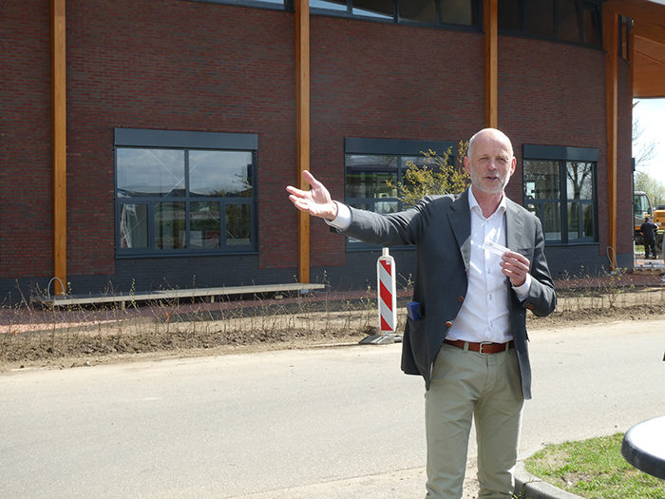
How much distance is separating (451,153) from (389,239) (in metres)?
14.0

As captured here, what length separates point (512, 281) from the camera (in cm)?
288

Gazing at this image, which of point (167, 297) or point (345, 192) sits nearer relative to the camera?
point (167, 297)

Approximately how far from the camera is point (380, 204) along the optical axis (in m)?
16.6

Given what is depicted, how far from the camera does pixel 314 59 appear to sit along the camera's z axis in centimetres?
1559

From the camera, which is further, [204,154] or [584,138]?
[584,138]

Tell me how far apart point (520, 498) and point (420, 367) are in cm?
147

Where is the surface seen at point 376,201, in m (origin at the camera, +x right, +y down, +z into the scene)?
(1.11, -1.19, 16.55)

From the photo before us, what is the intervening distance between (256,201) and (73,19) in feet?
17.7

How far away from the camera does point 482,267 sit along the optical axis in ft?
9.95

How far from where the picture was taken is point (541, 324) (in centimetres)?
1120

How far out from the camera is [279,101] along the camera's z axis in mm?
15336

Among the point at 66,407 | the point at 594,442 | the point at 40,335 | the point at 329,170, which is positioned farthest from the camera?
the point at 329,170

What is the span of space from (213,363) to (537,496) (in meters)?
5.10

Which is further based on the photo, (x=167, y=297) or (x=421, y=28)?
(x=421, y=28)

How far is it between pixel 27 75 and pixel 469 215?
1273 cm

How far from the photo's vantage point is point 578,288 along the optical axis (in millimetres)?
16016

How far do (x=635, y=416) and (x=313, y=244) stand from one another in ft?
34.8

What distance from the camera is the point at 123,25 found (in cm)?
1399

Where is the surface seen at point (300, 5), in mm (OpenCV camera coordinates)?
(-730, -5601, 15109)

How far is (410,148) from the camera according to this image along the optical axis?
16.6 m

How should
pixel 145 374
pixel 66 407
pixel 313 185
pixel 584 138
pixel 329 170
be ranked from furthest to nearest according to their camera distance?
pixel 584 138 → pixel 329 170 → pixel 145 374 → pixel 66 407 → pixel 313 185

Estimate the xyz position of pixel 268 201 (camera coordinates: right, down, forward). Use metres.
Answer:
(-1.50, -1.11, 15.38)
